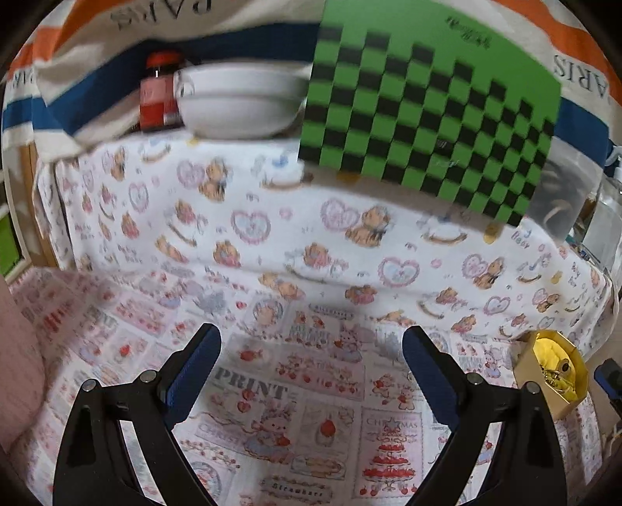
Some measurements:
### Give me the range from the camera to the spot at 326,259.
I'd estimate 20.1 centimeters.

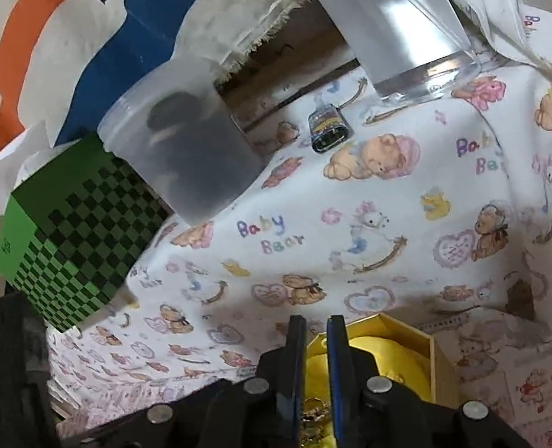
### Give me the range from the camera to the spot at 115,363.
I'd estimate 36.7 centimeters.

